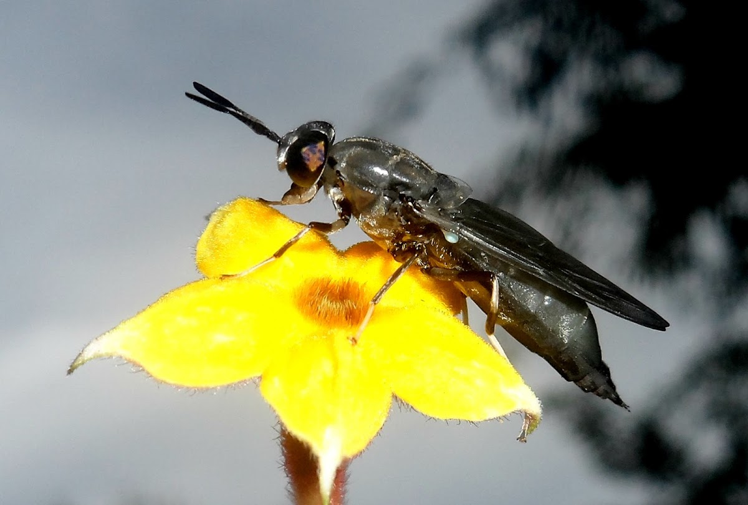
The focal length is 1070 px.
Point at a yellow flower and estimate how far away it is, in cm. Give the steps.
Position in the image: (316, 336)
Edge pixels: (159, 299), (537, 400)
Apparent size = √((537 − 159)² + (400 − 299)²) = 391 px
Actual size ≈ 1.4 cm
Distance from the camera = focal length × actual size ÷ apparent size = 1070 × 1.4 ÷ 391 = 3.8 cm
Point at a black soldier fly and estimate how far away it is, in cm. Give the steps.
Position in the image: (455, 243)
Edge pixels: (197, 82), (661, 329)
Apparent size = √((661 − 197)² + (329 − 82)²) = 526 px
Actual size ≈ 2.2 cm
Distance from the camera = focal length × actual size ÷ apparent size = 1070 × 2.2 ÷ 526 = 4.5 cm
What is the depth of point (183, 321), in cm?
3.6
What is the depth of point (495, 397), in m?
0.04
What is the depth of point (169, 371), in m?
0.04
